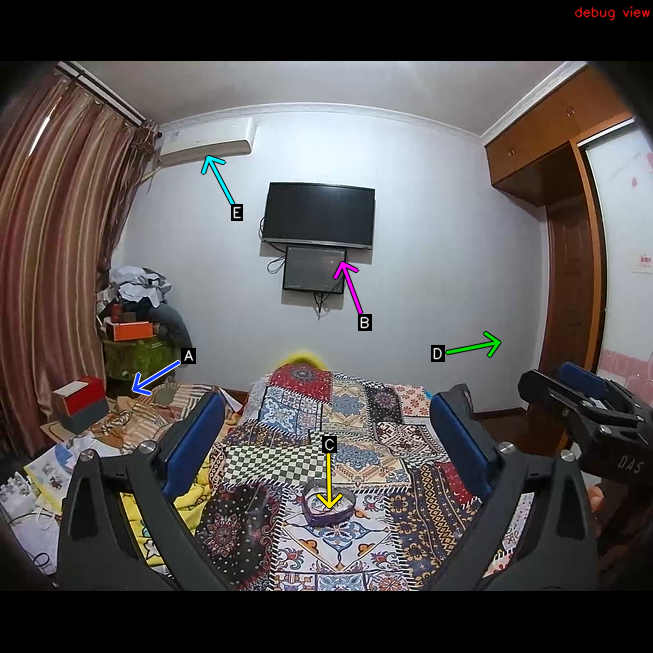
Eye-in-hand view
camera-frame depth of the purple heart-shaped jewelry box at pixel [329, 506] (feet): 1.2
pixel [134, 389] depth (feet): 4.2
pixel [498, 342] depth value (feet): 5.6
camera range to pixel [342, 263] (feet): 5.1
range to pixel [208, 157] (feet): 5.0
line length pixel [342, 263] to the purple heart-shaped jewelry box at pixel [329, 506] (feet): 4.6
